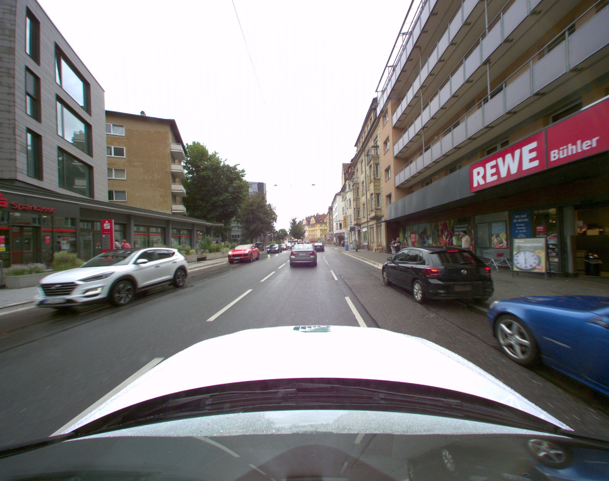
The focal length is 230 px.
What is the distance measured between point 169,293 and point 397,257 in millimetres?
7945

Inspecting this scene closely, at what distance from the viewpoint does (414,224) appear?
62.9 ft

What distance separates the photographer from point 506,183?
7.62m

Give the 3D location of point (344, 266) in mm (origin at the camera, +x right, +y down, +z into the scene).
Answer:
(2168, 1631, 13703)

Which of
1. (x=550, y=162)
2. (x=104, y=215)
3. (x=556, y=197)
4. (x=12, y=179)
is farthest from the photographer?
(x=104, y=215)

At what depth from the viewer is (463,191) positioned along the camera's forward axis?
9.86m

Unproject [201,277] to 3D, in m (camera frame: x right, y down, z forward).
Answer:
(-5.43, 1.94, 11.58)

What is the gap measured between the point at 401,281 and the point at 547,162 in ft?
16.1

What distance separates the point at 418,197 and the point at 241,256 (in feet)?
47.5

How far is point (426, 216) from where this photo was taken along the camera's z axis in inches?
672

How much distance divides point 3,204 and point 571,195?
915 inches

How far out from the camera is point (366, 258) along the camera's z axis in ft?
60.0

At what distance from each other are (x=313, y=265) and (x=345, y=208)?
41.0 m

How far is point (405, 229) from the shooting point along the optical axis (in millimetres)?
21234

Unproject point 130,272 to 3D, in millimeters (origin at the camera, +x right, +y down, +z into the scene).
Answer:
(-5192, 972, 6654)

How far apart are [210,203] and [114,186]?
42.3 ft

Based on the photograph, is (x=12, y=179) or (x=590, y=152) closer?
(x=590, y=152)

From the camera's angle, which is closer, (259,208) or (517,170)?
(517,170)

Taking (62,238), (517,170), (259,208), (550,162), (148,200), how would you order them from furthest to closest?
(259,208) → (148,200) → (62,238) → (517,170) → (550,162)

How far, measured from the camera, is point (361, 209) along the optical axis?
35.2m

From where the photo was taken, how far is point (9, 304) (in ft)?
21.6

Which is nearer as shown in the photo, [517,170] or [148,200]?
[517,170]

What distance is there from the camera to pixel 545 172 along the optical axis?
20.6ft
